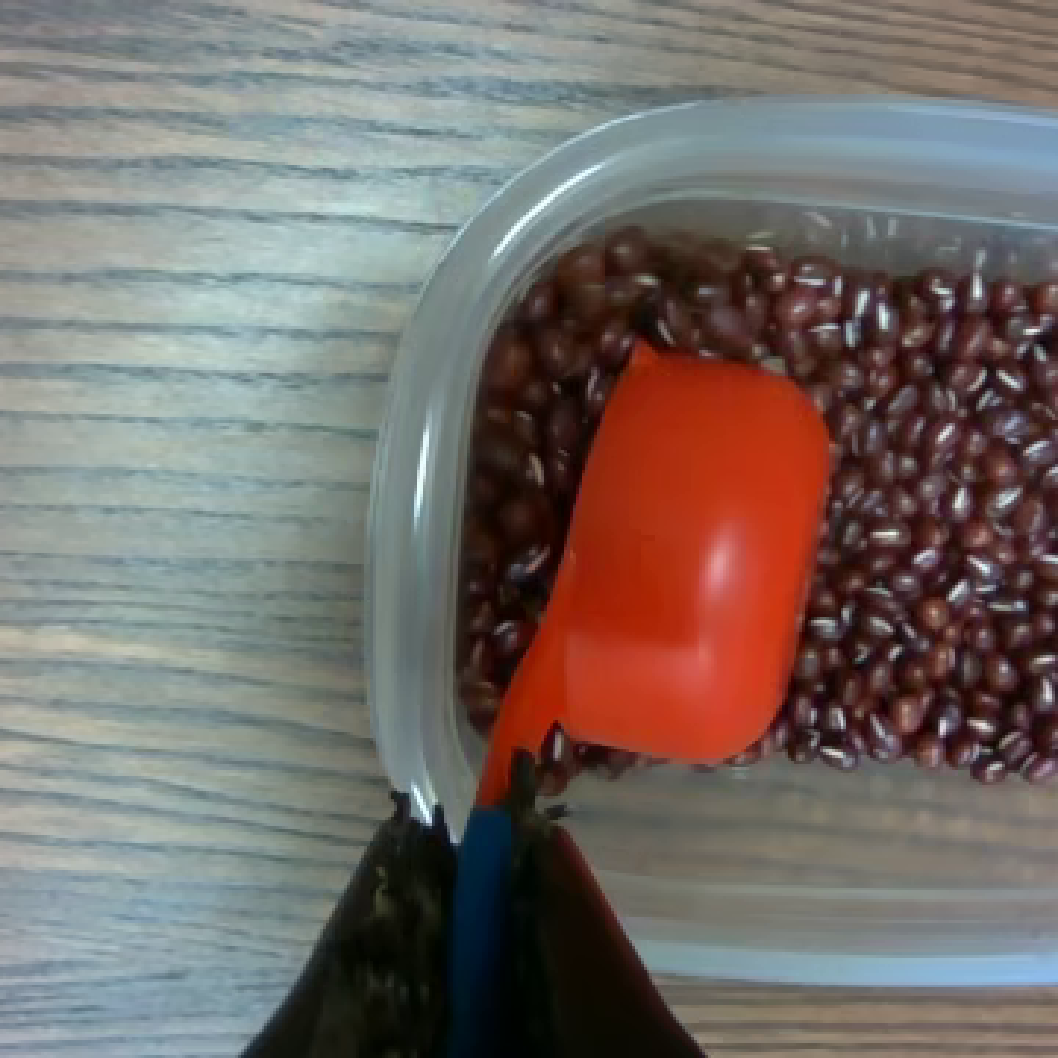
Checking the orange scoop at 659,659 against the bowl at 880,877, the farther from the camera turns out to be the bowl.
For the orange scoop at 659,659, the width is 3.7 centimeters.
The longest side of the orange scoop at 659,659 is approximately 5.9 centimeters.
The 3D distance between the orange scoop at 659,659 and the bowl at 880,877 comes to 12.4 centimeters.
